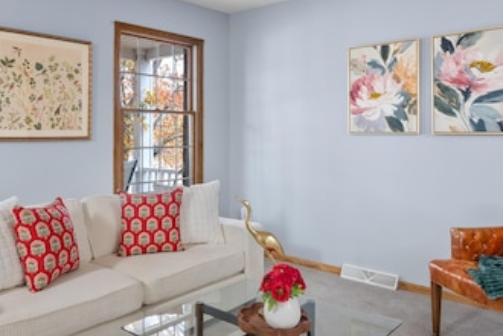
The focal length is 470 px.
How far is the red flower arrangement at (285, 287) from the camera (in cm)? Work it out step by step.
Edges: (259, 287), (306, 286)
Physical size ≈ 19.1 cm
Apparent size = √((306 - 259)² + (287 - 286)²) = 47 px
Depth = focal length × physical size / apparent size = 470 × 19.1 / 47 = 191.0 cm
